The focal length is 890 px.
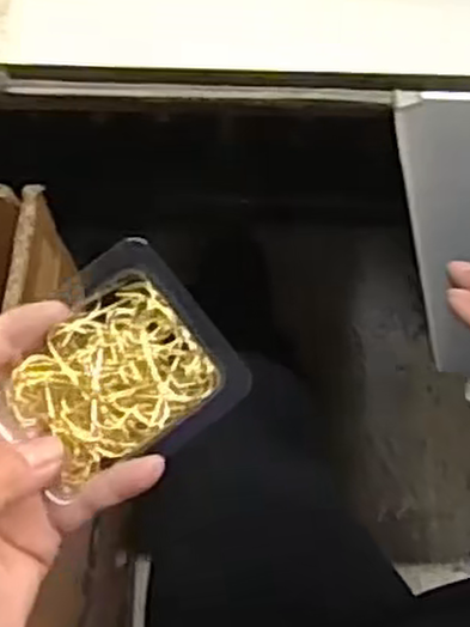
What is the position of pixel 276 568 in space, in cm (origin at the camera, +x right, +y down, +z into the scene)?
(3.1, 18.4, 63.6)

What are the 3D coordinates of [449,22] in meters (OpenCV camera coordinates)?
(0.104, -0.140, 0.429)

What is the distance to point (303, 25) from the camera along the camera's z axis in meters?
0.437

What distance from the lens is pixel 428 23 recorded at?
430mm

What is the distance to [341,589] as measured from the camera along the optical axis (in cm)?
62.0

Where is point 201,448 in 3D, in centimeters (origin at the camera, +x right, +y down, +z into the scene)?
(-2.4, 10.1, 67.2)

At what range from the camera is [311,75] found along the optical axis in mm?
436

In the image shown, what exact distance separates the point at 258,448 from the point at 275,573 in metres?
0.092

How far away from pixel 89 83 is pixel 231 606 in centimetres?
37.4

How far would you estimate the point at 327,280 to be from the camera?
3.868ft

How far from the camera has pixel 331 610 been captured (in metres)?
0.609

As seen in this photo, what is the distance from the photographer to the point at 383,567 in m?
0.638

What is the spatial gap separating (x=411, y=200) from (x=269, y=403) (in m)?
0.259

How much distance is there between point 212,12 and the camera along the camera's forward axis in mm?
446

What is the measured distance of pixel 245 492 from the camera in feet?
2.163

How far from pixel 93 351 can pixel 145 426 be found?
1.35 inches

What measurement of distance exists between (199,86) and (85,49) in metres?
0.056
